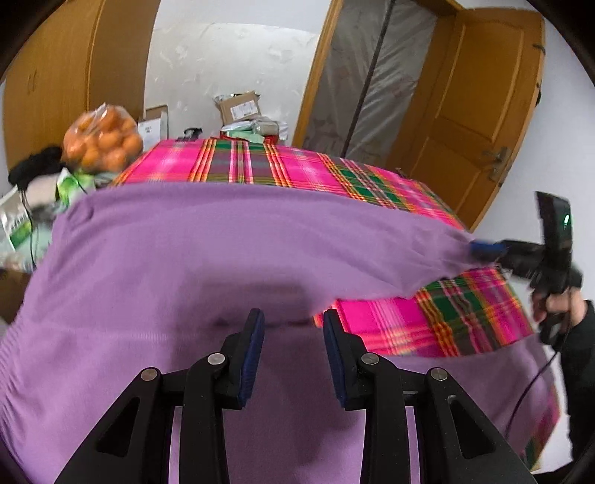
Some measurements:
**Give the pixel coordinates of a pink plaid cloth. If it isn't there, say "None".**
(x=260, y=164)

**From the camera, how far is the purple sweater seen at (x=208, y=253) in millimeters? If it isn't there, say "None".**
approximately 209 millimeters

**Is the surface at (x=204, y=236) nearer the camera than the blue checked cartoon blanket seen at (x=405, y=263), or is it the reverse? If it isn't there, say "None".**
None

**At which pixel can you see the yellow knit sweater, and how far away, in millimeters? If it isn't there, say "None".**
None

